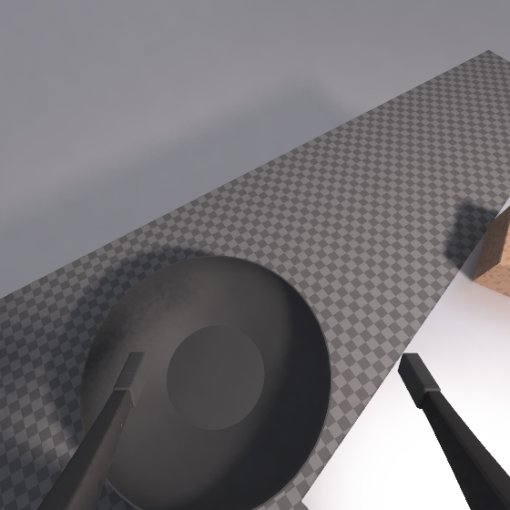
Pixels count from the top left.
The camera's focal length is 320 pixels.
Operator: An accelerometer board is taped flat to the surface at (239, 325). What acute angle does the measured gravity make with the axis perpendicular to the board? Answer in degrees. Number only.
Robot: 21
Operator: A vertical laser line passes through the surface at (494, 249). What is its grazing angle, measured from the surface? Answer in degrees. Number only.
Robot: 0
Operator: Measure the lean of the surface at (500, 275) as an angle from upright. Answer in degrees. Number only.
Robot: 0
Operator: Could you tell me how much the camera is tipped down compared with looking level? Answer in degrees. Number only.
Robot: 62
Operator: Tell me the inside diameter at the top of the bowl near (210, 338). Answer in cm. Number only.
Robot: 19.0
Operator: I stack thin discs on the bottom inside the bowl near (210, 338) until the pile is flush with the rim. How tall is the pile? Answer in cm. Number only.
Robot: 4.7
